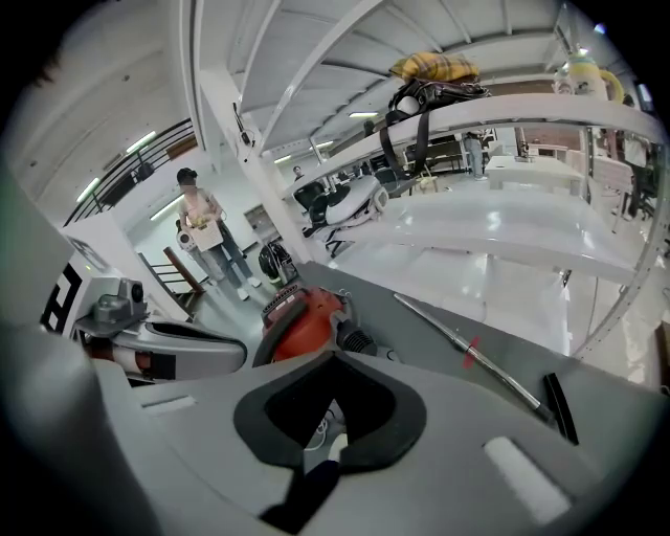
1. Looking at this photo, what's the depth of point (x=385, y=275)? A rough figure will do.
Roughly 119 centimeters.
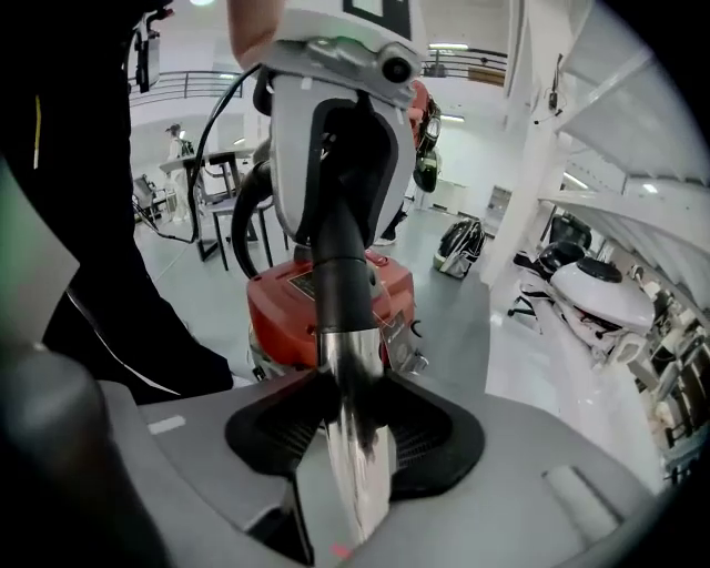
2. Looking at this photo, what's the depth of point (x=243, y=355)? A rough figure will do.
Roughly 56 centimeters.
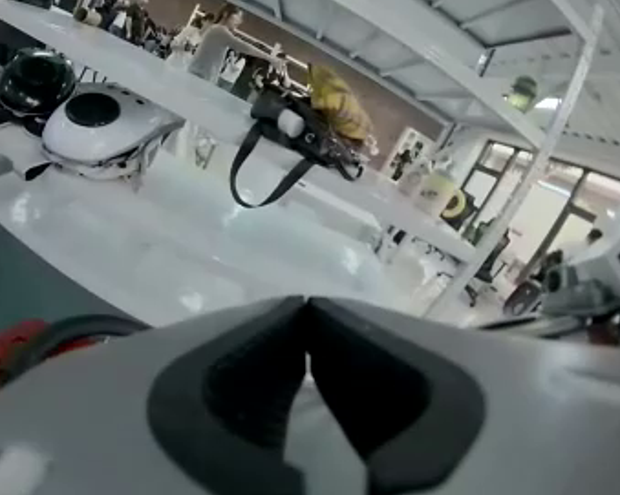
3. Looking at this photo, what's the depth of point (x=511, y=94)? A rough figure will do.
Roughly 71 centimeters.
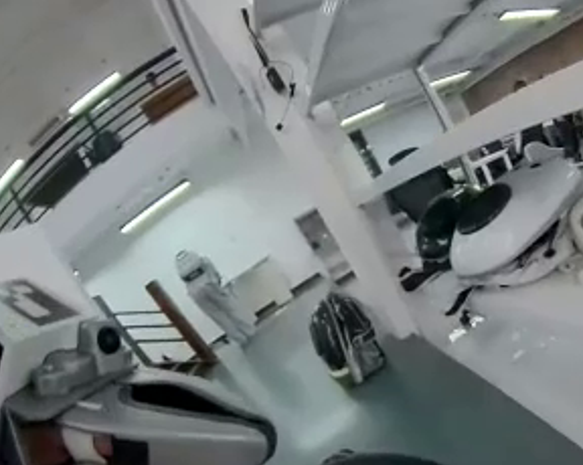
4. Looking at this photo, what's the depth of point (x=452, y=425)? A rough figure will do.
Roughly 70 centimeters.
